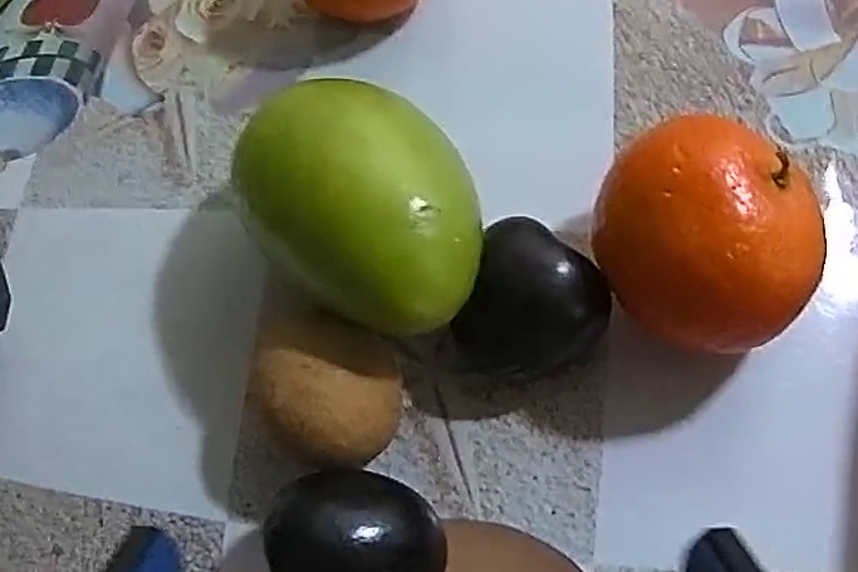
Operator: Camera-to-green mango seen at [356, 192] range (inches)? No need to be exact. Write numbers in words.
Robot: Four inches.
Operator: How far into the scene is the dark cherry seen at [349, 544], counting from the camera (inches)? No need to be exact. Write numbers in words.
Robot: Four inches.
